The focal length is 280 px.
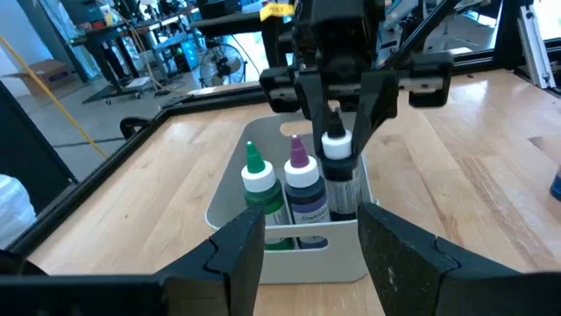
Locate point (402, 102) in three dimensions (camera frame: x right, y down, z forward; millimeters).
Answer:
(214, -105, 504)

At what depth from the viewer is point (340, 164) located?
0.225 m

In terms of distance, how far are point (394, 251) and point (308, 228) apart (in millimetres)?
125

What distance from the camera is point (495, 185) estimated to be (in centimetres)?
30.1

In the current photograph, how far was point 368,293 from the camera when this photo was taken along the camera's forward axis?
0.232 m

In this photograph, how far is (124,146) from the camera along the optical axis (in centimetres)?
55.7

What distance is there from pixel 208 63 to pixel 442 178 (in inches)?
137.65

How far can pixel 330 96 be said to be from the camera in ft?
0.937

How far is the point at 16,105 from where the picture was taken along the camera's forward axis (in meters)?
1.918

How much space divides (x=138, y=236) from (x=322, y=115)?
26.9 cm

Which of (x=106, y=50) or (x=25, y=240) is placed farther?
(x=106, y=50)

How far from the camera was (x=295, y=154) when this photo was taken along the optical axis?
0.221 m

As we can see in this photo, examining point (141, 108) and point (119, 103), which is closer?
point (141, 108)

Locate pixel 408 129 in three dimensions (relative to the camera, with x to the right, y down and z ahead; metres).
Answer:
(0.191, -0.048, 0.429)

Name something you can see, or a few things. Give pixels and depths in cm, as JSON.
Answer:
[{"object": "green-tipped bottle", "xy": [258, 190], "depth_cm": 22.6}, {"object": "purple-tipped bottle", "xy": [300, 190], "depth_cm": 22.8}]

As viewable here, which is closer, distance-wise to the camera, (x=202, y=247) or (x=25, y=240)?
(x=202, y=247)

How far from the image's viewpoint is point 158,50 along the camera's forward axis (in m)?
3.993

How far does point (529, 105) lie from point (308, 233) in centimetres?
42.7
